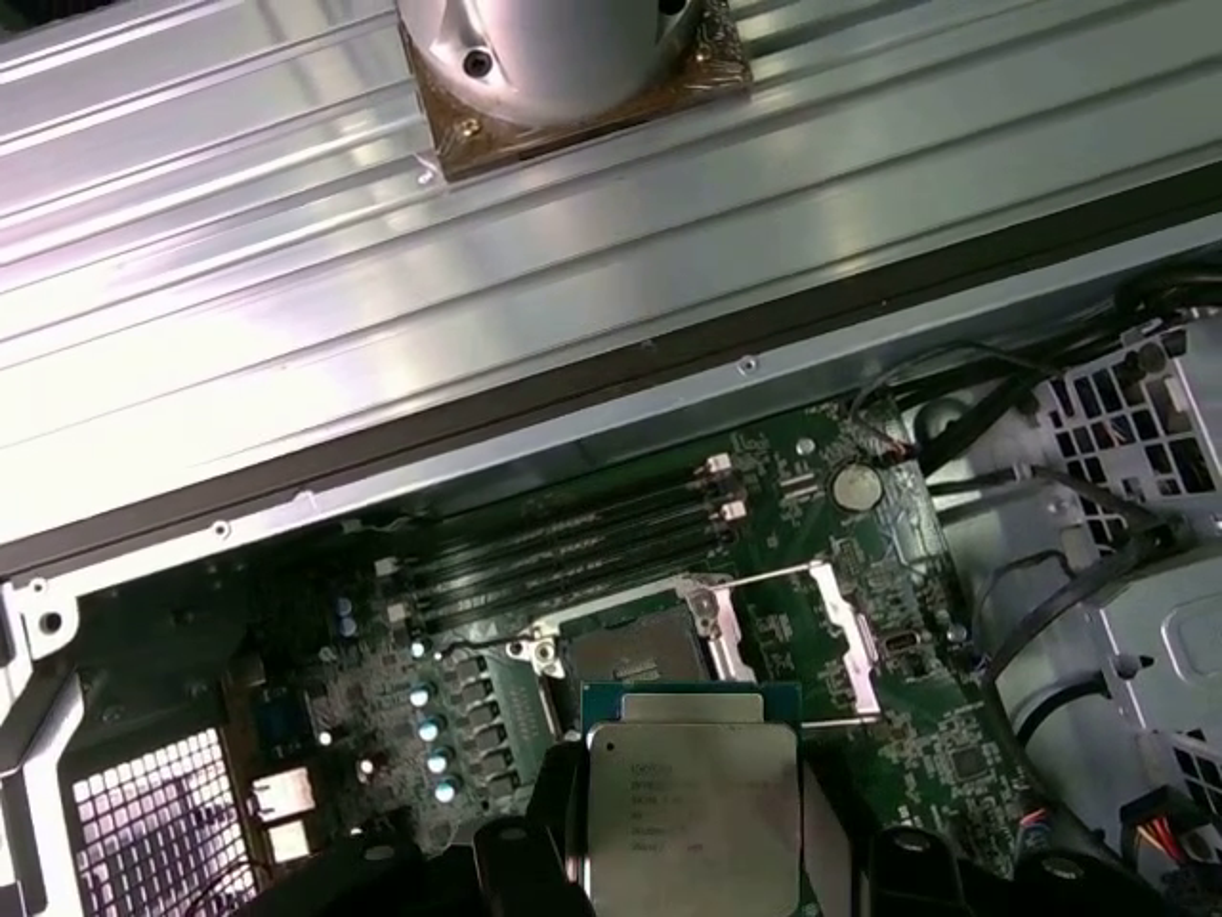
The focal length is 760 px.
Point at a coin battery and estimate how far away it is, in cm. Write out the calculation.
Pixel: (856, 490)
Edges: (827, 488), (883, 488)
Size in pixels = 883 - 827 = 56 px
Actual size ≈ 2.3 cm
Distance = focal length × actual size / size in pixels = 760 × 2.3 / 56 = 31.2 cm
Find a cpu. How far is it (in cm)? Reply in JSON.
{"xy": [686, 822], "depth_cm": 14.3}
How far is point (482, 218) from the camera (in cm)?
37.5
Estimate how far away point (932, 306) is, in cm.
18.3
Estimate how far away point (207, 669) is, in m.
0.275
